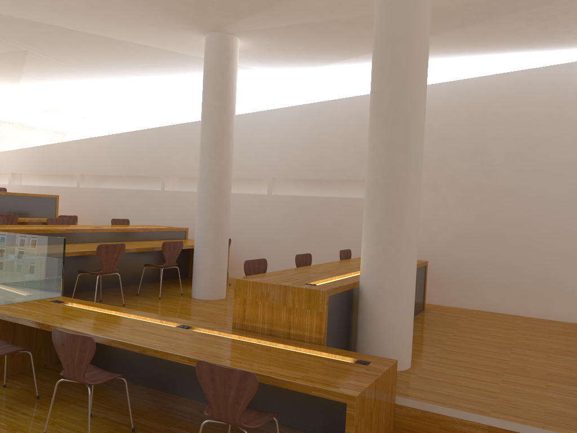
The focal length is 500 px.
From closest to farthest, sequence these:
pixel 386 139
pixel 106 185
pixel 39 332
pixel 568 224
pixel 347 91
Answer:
pixel 386 139 < pixel 39 332 < pixel 568 224 < pixel 347 91 < pixel 106 185

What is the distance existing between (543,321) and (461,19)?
11.7 feet

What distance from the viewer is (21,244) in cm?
490

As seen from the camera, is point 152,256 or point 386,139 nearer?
point 386,139

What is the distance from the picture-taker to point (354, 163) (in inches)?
284

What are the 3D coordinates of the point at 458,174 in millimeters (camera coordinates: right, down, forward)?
(2234, -550, 6549)

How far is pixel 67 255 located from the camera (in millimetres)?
5084

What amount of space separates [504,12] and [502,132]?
181 cm

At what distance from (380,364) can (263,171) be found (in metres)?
5.22

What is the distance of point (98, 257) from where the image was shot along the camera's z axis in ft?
16.9

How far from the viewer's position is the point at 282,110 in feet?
25.6

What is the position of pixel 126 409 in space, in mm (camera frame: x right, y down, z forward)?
(-1187, 1410, 3660)

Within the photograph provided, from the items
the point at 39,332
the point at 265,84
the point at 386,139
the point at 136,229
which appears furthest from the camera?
the point at 265,84

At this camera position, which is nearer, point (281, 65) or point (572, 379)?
point (572, 379)

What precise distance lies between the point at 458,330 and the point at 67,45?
21.5 feet

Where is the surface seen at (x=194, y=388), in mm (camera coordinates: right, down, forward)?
(-734, 1335, 3888)

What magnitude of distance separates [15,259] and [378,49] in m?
3.94

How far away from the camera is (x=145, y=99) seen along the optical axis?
9.30m

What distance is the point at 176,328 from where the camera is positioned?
3.66 meters

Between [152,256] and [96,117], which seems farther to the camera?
[96,117]

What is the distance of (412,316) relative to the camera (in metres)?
3.79

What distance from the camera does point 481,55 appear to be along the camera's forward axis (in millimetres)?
6307

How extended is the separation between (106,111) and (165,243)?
193 inches
